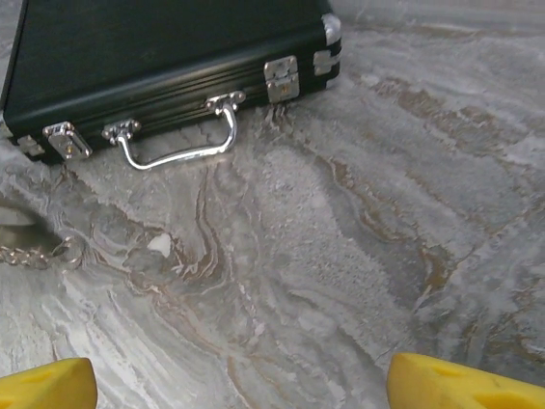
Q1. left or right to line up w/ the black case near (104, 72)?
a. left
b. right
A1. a.

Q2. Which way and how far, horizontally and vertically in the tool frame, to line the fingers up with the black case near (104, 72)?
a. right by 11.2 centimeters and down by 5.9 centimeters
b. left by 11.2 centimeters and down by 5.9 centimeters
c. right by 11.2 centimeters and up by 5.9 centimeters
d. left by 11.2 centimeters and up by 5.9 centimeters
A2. d.

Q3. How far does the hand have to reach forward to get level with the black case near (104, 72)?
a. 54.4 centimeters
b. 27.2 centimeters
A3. b.

